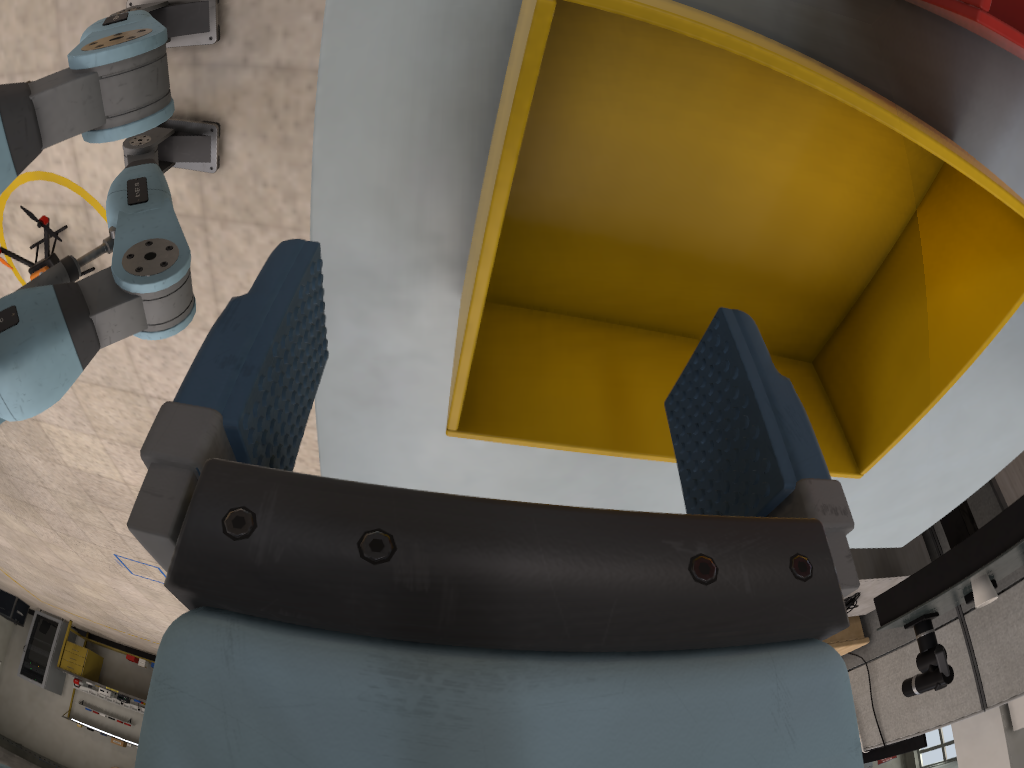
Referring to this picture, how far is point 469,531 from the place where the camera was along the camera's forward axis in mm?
65

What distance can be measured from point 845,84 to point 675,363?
0.506 ft

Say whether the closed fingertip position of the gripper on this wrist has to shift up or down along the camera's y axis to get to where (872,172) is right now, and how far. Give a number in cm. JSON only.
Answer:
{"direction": "up", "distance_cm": 7.8}

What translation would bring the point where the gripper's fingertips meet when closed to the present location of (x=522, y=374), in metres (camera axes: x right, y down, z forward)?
(0.004, 0.009, 0.084)

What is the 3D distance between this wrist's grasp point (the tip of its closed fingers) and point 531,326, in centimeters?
10.6

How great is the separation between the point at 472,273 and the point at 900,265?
0.203 m

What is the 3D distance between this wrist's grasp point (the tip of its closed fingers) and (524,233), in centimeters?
9.7

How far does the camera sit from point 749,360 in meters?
0.111

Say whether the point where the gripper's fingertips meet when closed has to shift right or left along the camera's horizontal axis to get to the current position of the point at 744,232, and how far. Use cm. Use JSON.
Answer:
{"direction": "right", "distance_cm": 10.0}

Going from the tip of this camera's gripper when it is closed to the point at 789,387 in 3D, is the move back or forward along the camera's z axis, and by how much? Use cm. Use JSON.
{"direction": "back", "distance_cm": 2.4}

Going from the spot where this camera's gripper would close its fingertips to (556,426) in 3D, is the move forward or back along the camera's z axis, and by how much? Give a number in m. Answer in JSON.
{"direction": "forward", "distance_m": 0.070}

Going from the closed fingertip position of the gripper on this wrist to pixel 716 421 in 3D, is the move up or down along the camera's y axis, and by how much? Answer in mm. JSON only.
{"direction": "down", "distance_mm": 22}

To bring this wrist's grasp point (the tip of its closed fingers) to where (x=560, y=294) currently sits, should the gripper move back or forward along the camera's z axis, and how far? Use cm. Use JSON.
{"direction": "forward", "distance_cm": 10.8}

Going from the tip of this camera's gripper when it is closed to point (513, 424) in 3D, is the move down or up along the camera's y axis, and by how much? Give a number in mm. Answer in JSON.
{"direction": "down", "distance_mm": 28}

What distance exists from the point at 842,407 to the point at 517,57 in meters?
0.228

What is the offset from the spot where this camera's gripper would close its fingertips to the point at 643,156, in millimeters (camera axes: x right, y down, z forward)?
(50, -74, 56)

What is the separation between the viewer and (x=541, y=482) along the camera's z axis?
364 mm

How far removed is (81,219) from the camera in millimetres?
1089

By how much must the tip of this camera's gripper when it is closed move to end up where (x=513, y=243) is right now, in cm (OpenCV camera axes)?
(0.0, -4.6, 8.8)

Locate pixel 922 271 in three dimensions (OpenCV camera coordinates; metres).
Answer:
(0.186, -0.051, 0.188)
